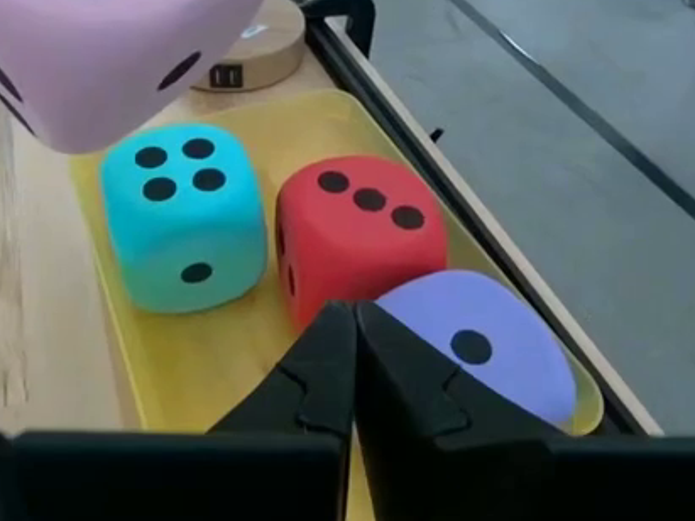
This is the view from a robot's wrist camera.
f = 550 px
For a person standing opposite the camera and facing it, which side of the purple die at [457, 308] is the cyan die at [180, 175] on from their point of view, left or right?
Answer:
right
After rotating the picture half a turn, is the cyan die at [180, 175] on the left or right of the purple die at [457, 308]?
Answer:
right
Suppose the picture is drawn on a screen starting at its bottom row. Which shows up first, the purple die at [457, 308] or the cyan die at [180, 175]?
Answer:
the purple die
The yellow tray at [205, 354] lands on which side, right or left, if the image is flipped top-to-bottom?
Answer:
left
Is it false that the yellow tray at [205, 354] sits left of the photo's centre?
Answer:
no
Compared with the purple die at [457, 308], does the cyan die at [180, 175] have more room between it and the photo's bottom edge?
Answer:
yes
